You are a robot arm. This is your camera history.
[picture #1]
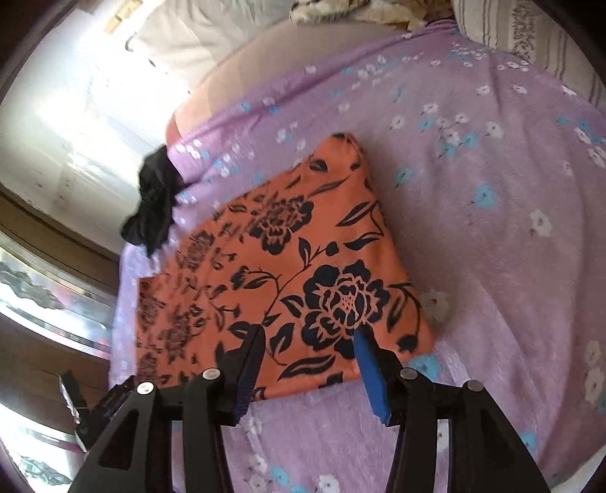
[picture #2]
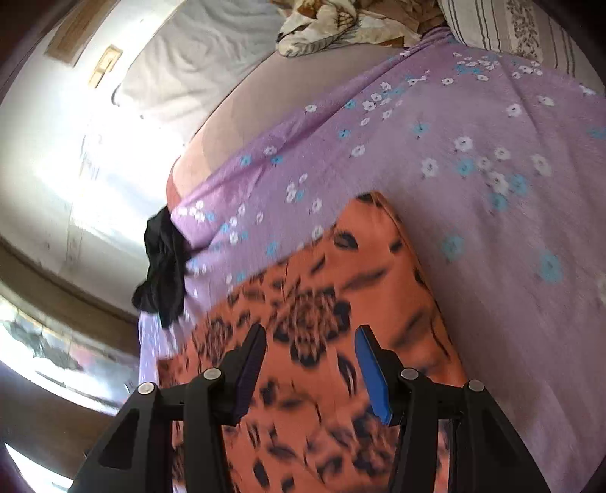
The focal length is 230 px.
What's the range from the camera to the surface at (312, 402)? 6.0 inches
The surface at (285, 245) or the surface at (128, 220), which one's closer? The surface at (285, 245)
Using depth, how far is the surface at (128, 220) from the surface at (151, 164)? 11.5 inches
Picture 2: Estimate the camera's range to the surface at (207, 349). 12.0 inches
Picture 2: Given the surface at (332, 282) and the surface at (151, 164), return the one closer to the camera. The surface at (332, 282)
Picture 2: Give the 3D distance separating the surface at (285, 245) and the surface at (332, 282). 5.2 inches
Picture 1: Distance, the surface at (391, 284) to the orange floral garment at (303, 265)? 3.1 inches
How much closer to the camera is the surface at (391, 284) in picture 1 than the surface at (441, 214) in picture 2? 1.4 inches
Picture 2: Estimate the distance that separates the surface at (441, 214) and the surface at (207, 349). 13.3 inches
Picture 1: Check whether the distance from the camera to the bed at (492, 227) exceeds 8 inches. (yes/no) No
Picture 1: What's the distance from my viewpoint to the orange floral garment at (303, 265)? 7.6 inches
